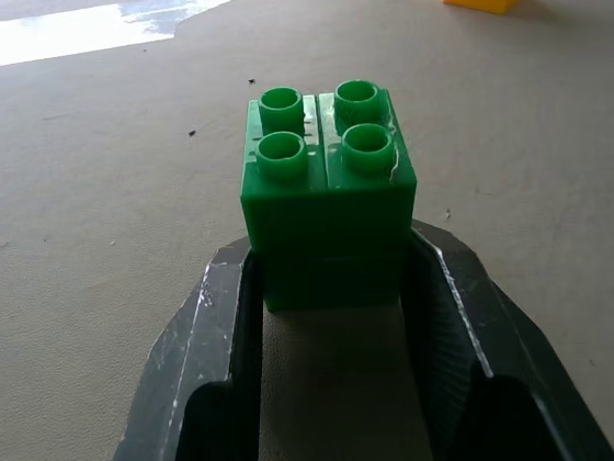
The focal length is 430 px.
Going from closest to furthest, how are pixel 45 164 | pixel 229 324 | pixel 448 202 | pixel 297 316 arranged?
pixel 229 324, pixel 297 316, pixel 448 202, pixel 45 164

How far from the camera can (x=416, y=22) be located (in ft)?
0.66

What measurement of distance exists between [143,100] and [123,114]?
0.01 m

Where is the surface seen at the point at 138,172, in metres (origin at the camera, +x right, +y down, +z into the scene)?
(-0.055, -0.019, 0.140)

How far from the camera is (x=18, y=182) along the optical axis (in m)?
0.14

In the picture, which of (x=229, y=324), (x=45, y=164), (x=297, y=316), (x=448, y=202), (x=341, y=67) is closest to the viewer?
(x=229, y=324)

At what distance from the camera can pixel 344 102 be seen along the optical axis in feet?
0.30

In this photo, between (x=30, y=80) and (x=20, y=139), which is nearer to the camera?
(x=20, y=139)

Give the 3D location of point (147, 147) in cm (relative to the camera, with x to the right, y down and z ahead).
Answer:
(-5.6, -2.9, 15.0)

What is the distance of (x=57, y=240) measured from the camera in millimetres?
121

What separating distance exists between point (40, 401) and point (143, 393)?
0.04m

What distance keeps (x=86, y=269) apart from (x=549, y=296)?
0.11m

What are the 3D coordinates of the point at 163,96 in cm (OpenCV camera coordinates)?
(-5.9, -5.5, 17.4)

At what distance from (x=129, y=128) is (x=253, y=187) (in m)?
0.10

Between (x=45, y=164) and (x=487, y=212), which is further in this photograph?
(x=45, y=164)

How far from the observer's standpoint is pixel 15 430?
0.08 m

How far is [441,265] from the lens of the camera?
0.271ft

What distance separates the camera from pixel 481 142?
0.455 feet

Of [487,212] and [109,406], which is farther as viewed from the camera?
[487,212]

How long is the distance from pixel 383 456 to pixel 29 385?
0.07 meters

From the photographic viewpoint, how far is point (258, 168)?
0.08 meters

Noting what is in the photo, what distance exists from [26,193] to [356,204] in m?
0.12

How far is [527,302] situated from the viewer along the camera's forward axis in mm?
95
